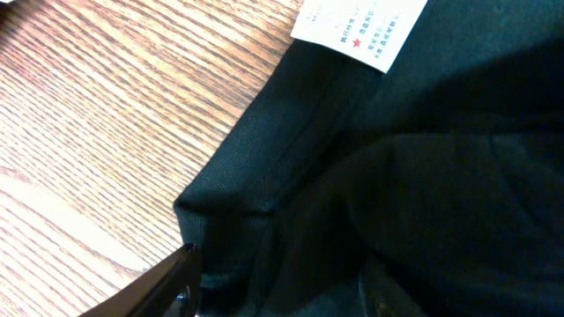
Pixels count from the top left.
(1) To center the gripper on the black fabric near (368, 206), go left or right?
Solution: Right, no doubt.
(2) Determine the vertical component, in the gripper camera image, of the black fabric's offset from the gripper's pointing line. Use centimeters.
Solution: Go 2.1 cm up.
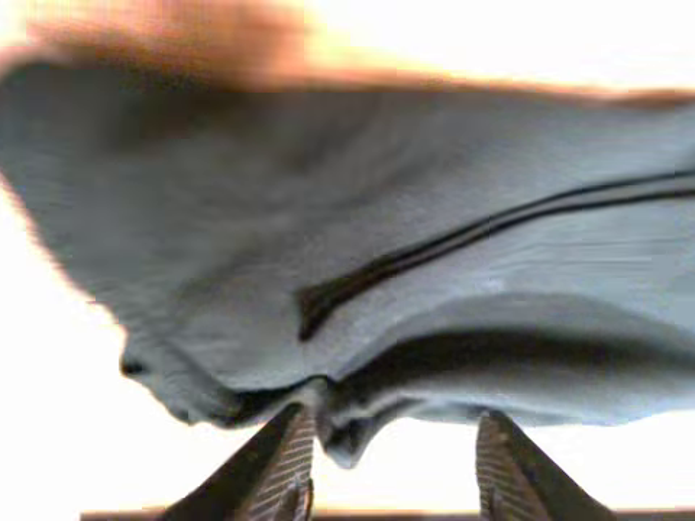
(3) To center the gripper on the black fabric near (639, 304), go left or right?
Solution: Right, no doubt.
